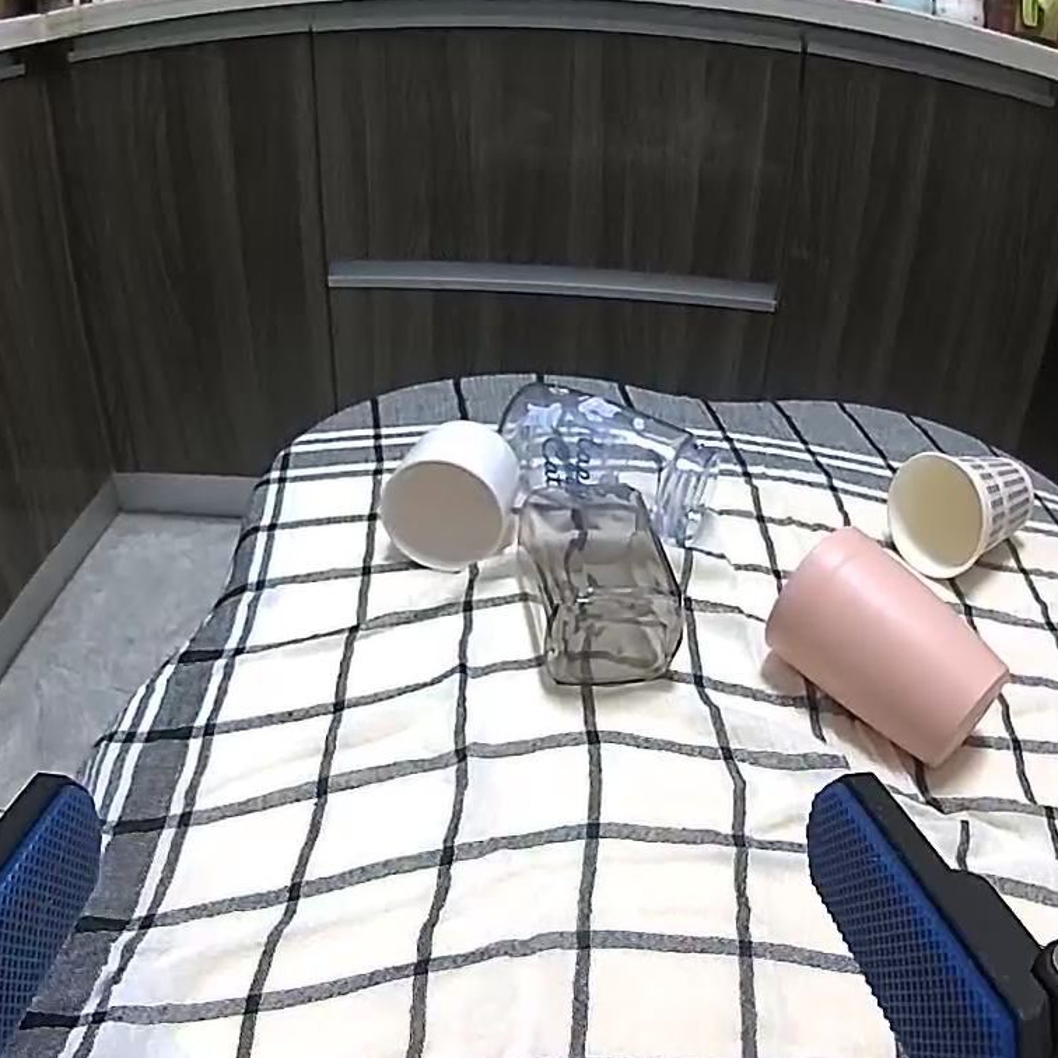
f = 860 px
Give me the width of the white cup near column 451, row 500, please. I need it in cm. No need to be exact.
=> approx. 7 cm
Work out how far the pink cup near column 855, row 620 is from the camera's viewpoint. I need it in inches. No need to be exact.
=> approx. 14 in
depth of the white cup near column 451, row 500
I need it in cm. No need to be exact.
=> approx. 45 cm
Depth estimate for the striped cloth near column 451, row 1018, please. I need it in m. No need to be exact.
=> approx. 0.26 m
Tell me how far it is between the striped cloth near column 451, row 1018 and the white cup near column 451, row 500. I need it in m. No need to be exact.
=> approx. 0.26 m
